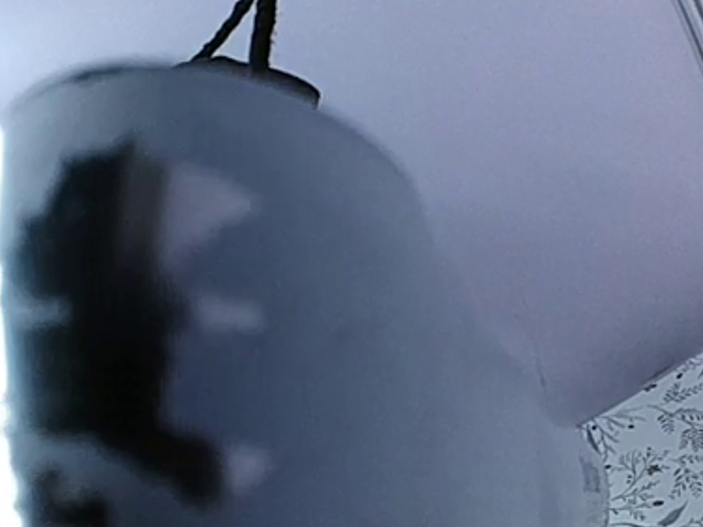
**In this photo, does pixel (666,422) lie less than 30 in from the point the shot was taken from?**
Yes.

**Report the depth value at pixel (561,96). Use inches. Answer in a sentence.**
The camera sees pixel (561,96) at a depth of 25.8 in.

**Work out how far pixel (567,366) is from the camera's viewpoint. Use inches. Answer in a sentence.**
The distance from the camera to pixel (567,366) is 28.0 in.

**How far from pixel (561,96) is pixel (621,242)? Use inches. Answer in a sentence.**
Going straight from pixel (621,242) to pixel (561,96) covers 7.1 in.

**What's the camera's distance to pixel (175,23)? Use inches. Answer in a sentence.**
In this image, the depth of pixel (175,23) is roughly 24.2 in.

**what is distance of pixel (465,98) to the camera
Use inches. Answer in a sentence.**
The range from the camera to pixel (465,98) is 25.6 in.

